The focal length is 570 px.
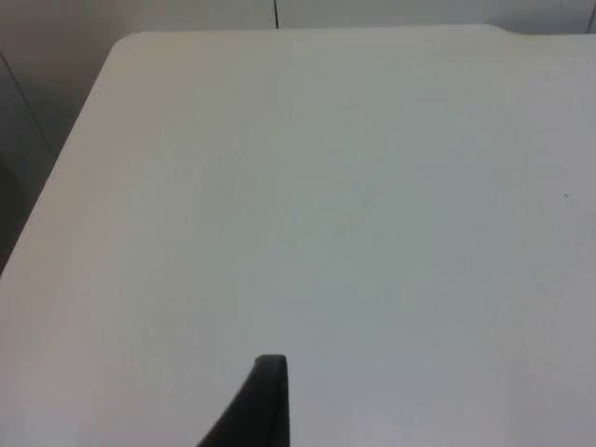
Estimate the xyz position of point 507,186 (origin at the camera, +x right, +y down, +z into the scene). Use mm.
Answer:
(194, -45, 543)

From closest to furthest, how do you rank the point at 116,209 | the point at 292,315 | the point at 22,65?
the point at 292,315
the point at 116,209
the point at 22,65

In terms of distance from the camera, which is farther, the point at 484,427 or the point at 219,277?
the point at 219,277

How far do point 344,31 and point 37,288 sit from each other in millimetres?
488

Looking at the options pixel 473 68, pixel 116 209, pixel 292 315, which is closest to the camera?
pixel 292 315

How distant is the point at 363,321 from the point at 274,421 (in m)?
0.370

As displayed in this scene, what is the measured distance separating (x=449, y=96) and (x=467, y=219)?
187mm

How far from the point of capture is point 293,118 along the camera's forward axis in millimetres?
628

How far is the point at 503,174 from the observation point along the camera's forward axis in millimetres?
555

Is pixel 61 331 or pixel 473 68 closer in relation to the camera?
pixel 61 331

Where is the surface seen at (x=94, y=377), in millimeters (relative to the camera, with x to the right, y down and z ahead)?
(-154, 107, 428)

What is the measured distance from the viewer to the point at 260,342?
443 millimetres

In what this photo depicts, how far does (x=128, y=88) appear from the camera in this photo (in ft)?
2.232

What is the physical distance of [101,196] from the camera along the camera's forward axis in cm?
55.8

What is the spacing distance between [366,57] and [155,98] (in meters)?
0.257

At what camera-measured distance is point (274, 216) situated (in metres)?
0.531

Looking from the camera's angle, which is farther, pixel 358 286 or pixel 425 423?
pixel 358 286

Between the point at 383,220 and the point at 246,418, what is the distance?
1.455 feet

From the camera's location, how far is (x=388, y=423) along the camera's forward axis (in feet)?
1.300

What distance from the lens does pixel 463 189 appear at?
21.41 inches

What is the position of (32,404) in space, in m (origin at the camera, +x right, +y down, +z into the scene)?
(-0.194, 0.123, 0.415)

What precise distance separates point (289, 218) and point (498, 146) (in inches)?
9.05

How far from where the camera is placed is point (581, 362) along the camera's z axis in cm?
42.1
